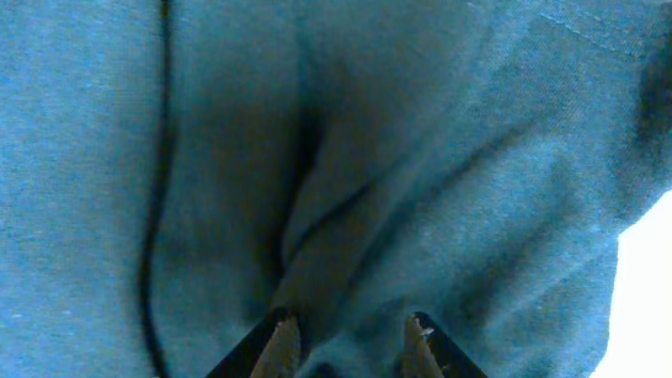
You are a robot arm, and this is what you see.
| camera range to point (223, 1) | 10.1 centimetres |
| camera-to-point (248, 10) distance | 10.1 centimetres |
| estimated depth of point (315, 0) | 10.1 centimetres |
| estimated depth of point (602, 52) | 10.5 centimetres |
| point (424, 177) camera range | 10.2 centimetres |
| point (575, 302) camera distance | 10.8 centimetres |
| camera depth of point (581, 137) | 10.5 centimetres |
